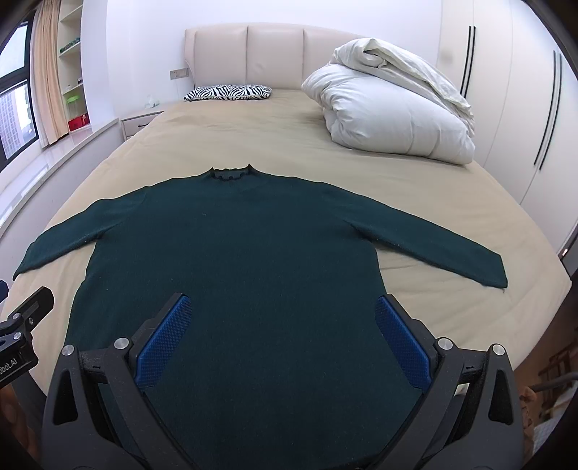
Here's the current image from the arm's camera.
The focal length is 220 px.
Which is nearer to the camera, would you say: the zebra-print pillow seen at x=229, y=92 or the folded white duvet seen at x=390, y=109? The folded white duvet.
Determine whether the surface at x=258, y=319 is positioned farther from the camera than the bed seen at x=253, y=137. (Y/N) N
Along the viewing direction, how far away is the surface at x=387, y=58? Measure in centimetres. It's roughly 46.3 cm from the lens.
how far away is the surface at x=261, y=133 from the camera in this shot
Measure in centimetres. 73.7 cm or so.
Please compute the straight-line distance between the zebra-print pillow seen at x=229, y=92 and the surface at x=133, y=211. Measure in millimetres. About 1205 mm apart.
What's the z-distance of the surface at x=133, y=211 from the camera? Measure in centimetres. Looks like 37.3 cm.
